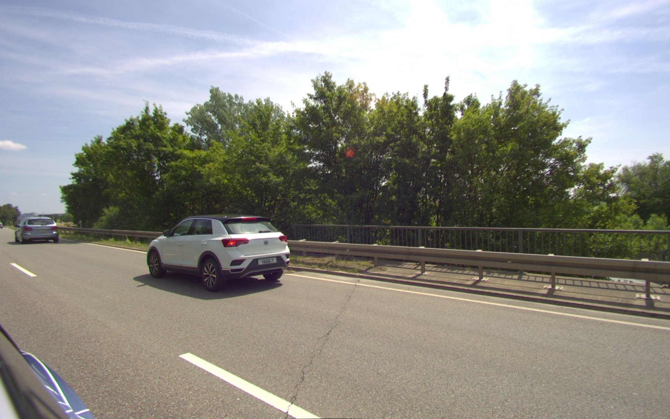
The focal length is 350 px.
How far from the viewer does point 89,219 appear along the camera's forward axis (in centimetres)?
3595

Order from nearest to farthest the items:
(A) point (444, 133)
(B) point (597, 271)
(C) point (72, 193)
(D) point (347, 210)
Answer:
(B) point (597, 271), (A) point (444, 133), (D) point (347, 210), (C) point (72, 193)

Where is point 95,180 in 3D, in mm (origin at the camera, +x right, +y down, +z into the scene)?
(-22947, -2622, 34016)

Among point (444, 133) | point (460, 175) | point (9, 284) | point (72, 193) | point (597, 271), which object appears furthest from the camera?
point (72, 193)

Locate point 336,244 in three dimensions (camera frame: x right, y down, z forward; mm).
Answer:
(123, 671, 6714)

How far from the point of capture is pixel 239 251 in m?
6.28

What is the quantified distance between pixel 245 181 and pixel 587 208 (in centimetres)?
1681

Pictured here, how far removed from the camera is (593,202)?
10511 millimetres

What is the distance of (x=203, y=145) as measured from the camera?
27.0 meters

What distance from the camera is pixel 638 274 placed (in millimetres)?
5508

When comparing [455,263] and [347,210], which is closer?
[455,263]

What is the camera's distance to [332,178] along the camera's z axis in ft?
49.8

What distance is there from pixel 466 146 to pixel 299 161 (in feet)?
21.9

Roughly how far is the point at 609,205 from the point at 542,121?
384cm

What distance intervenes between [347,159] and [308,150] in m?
2.80

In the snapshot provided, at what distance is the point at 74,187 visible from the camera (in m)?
34.9

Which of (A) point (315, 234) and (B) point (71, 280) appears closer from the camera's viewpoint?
(A) point (315, 234)

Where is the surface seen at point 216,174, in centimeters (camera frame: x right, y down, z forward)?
(-638, -185, 1955)

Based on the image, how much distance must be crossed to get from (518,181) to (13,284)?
45.1 feet

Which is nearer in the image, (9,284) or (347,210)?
(9,284)

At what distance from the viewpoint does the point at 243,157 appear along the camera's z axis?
18.2m

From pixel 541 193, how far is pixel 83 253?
1851 centimetres

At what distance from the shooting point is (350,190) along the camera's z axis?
14224 millimetres
